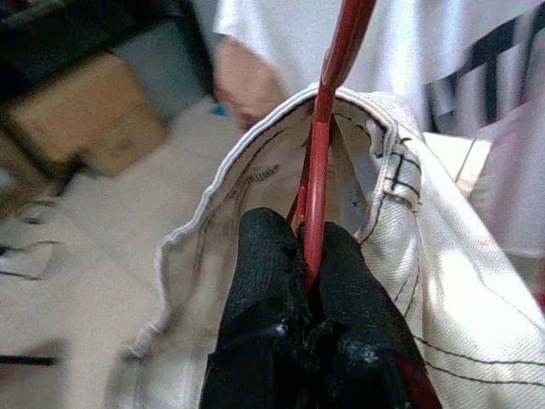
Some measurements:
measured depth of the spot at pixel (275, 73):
42.9 centimeters.
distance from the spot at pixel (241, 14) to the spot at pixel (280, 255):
40.3 centimeters.
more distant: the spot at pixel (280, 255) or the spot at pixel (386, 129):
The spot at pixel (386, 129).
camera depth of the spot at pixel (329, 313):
6.1 centimeters.
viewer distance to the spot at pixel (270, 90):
43.9 centimeters.
